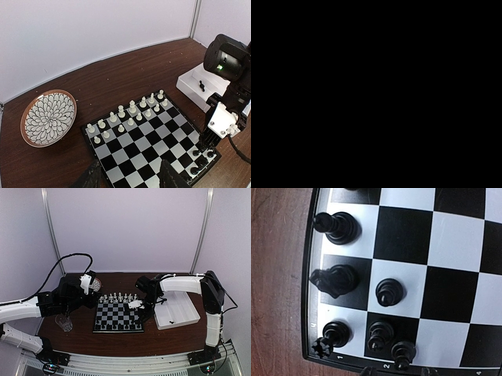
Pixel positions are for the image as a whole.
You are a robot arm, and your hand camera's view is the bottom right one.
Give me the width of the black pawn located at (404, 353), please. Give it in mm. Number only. 14
